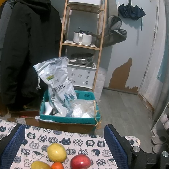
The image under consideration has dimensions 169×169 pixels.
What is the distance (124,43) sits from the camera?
1520 mm

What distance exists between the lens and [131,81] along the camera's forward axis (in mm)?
1787

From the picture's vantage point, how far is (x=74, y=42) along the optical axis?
0.841m

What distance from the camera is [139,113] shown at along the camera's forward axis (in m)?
1.397

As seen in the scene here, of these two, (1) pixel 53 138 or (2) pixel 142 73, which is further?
(2) pixel 142 73

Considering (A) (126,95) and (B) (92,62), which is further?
(A) (126,95)

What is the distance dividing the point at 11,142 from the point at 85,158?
0.332m

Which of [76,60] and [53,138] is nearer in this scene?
[53,138]

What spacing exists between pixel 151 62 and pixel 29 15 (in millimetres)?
1763

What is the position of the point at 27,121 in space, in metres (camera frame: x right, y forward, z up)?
(-0.430, 0.748, -0.275)

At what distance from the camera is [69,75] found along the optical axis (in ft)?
2.733

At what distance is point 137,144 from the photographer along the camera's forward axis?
44.5cm

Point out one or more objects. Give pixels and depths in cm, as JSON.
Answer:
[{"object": "yellow lemon", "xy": [57, 152], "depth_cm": 33.2}, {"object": "wooden shelf rack", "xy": [81, 45], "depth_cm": 78.9}, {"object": "red apple", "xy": [81, 163], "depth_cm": 30.8}]

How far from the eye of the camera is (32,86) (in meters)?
0.682

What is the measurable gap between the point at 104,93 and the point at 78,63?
0.926 m

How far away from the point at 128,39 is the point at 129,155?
1717 millimetres

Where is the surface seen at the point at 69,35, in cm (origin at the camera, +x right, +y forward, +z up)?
(-13.0, 101.4, 47.3)

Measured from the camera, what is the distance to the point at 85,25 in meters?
0.981
